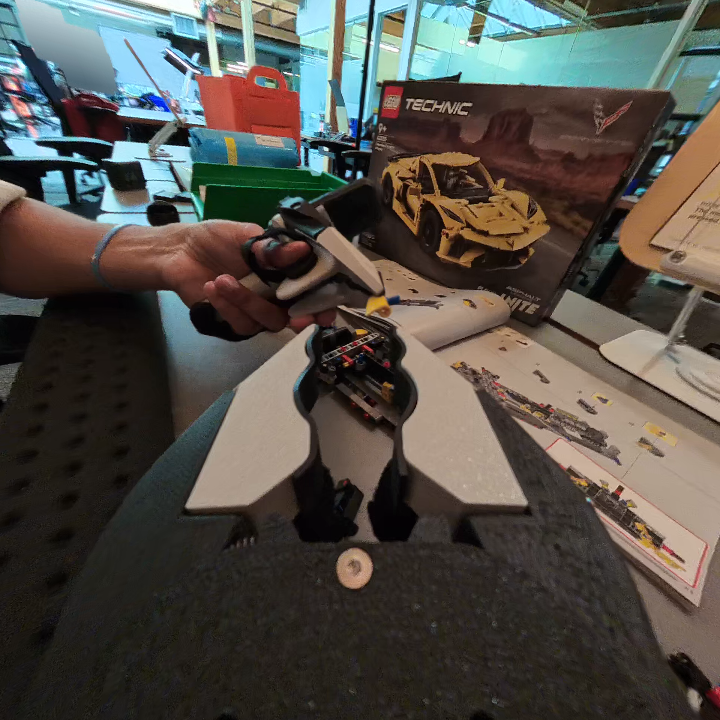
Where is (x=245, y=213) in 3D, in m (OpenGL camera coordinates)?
(-0.192, 0.244, -0.504)

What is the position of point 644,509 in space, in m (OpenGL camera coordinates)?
(0.213, -0.112, -0.226)

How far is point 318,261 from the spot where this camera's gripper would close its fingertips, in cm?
8.1

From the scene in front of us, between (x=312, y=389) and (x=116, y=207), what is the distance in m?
0.792

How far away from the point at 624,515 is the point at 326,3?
7167 mm

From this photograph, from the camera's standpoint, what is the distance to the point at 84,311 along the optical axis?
0.997ft

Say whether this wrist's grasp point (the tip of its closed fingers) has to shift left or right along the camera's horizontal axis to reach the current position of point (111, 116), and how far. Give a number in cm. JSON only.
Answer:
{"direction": "left", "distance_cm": 188.4}

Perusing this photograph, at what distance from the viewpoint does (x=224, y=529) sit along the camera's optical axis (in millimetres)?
59

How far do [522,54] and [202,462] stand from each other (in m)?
5.450

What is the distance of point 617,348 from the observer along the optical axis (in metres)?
0.415

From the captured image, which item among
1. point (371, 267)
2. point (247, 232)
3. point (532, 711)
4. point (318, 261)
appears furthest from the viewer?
point (247, 232)

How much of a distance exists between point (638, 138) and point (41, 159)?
128.4 centimetres

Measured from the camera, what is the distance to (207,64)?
4765 millimetres

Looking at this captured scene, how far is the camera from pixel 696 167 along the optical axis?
12.49 inches

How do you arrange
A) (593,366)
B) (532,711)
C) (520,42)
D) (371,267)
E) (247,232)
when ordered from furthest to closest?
(520,42) → (593,366) → (247,232) → (371,267) → (532,711)

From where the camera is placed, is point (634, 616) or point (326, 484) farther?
point (326, 484)

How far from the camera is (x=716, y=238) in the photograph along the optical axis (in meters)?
0.298

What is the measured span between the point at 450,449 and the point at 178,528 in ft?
0.200

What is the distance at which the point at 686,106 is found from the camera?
3001 millimetres

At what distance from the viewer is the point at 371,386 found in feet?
0.970

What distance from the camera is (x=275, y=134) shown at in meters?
1.247

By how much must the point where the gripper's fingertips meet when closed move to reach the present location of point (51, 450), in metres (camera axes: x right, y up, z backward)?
(-0.190, -0.071, -0.034)

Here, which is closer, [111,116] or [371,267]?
[371,267]

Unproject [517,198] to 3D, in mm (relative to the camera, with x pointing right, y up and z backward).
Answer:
(209, 215, -401)

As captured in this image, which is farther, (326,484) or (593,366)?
(593,366)

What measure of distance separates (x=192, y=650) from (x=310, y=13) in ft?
24.269

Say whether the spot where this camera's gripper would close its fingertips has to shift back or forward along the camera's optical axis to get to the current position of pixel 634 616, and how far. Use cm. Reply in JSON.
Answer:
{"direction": "back", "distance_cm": 10.5}
